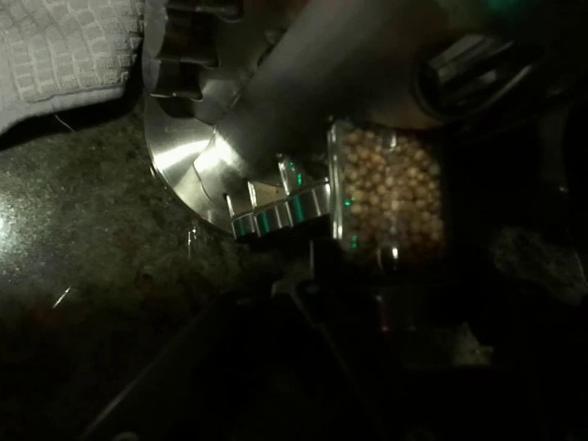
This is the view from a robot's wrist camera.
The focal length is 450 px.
| distance from camera to pixel [177, 231] | 36.6 cm. |
| pixel [101, 63] z distance from camera | 32.2 cm. |
| lens-to-pixel [16, 194] distance | 33.1 cm. |
| camera range to pixel [170, 217] | 36.5 cm. |
| Distance (pixel [128, 323], pixel [101, 63]) | 19.2 cm. |
| pixel [43, 408] depth value | 32.5 cm. |
